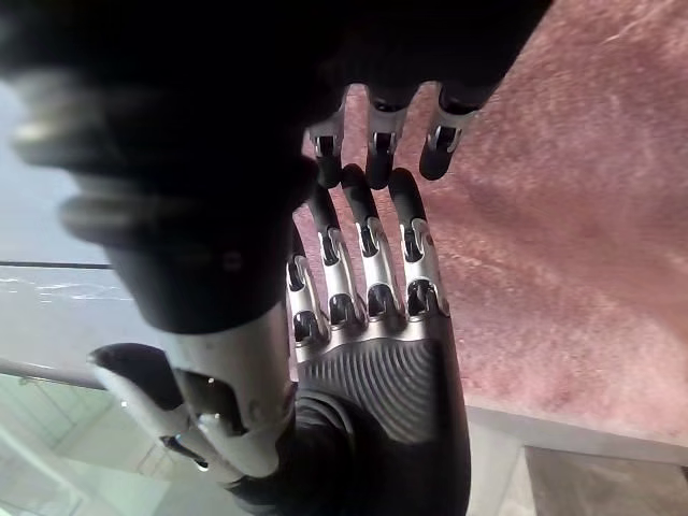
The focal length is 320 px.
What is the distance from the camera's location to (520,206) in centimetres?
19.7

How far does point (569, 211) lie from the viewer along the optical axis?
189 mm

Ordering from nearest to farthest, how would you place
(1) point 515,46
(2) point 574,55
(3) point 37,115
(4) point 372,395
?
(3) point 37,115 < (1) point 515,46 < (4) point 372,395 < (2) point 574,55

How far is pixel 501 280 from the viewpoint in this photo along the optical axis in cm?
22.3

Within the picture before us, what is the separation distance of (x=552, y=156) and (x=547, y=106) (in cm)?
2.6

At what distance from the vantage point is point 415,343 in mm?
134

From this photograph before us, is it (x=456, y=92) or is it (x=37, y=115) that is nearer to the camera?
(x=37, y=115)

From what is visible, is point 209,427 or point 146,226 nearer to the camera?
point 146,226

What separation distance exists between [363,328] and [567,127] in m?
0.150

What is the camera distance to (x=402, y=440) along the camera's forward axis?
112mm

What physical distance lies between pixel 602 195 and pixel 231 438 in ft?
0.708

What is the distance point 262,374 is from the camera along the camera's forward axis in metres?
0.073

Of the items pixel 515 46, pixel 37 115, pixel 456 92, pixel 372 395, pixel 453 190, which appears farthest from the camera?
pixel 453 190

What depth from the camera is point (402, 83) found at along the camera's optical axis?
0.067m

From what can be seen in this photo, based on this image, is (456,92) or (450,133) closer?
(456,92)

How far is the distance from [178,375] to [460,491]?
105 mm

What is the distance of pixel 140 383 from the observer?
0.077m

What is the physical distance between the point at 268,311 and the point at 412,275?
0.336ft

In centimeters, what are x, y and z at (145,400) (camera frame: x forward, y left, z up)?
(7.8, 4.6, -3.2)

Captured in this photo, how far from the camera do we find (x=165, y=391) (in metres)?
0.078

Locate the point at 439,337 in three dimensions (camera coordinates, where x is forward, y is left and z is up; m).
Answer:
(0.136, -0.043, -0.029)

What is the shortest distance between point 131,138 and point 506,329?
26.0 cm

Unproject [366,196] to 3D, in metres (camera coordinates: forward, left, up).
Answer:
(0.173, -0.016, 0.039)
